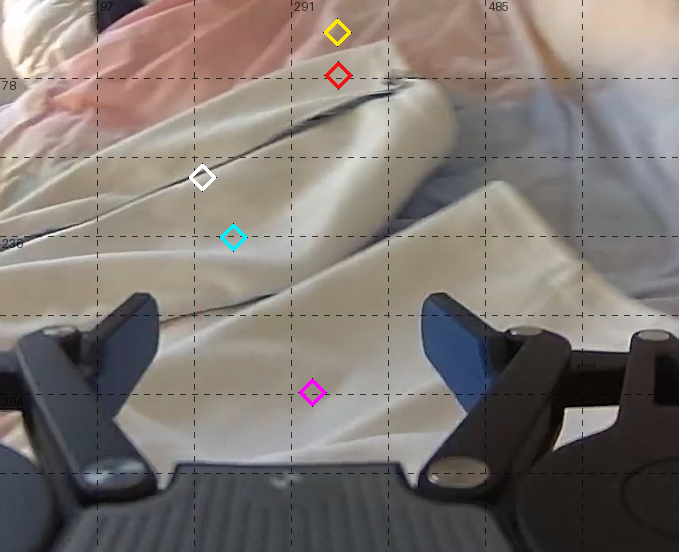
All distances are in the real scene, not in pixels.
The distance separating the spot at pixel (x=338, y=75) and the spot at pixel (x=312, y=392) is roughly 28.5cm.
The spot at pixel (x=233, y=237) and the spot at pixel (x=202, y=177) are 5.9cm apart.
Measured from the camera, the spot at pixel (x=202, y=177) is 43.7cm away.
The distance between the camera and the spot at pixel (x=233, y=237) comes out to 41.6cm.
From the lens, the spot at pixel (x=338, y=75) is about 48.7cm away.
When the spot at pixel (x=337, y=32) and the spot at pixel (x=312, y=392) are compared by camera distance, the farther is the spot at pixel (x=337, y=32).
